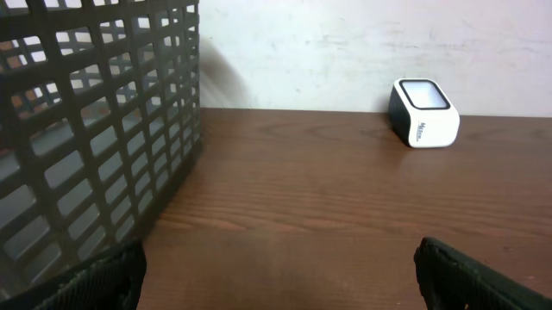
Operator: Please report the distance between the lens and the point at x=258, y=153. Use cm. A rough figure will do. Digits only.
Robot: 46
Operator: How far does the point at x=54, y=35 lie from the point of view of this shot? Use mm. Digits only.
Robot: 148
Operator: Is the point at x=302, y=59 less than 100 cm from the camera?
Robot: Yes.
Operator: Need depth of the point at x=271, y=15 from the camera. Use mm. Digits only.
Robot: 511
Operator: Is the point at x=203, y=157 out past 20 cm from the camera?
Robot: Yes.
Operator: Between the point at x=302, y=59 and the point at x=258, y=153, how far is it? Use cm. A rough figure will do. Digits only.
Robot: 22
